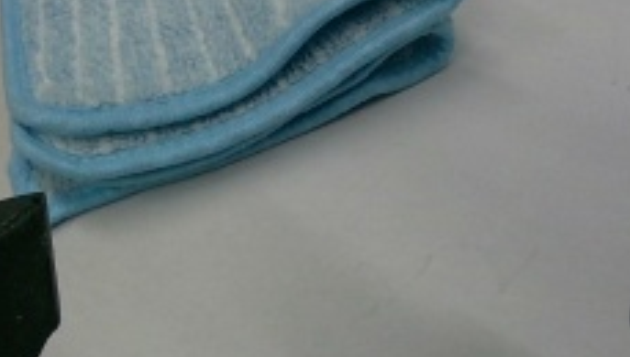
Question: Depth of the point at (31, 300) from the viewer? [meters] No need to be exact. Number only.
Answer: 0.08

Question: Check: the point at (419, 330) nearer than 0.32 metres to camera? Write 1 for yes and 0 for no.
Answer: 1

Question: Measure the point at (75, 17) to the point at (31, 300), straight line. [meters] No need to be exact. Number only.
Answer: 0.16

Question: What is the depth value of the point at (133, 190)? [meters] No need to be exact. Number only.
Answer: 0.18

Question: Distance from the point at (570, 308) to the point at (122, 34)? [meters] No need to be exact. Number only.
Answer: 0.16

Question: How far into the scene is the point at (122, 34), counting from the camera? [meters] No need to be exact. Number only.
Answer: 0.20

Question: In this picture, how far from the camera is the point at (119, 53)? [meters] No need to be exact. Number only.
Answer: 0.19

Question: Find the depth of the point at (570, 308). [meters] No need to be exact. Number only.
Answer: 0.14

